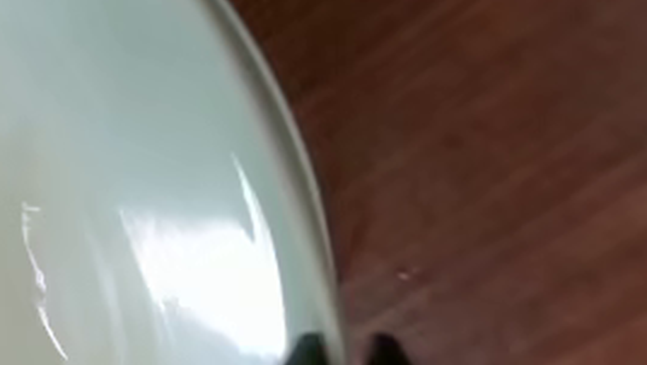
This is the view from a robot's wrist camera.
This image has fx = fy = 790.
From the viewpoint of this photo, the surface at (203,235) is 6 inches away.
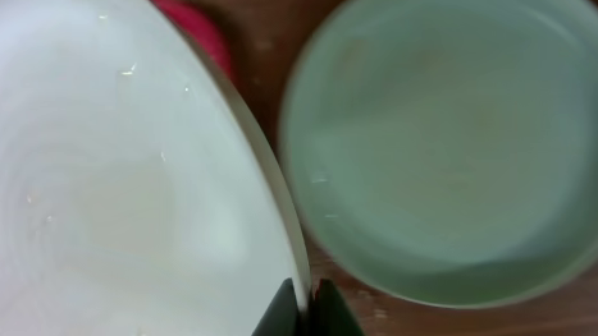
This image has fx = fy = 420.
From the viewpoint of this photo, the surface at (347,259) is 10 inches away.
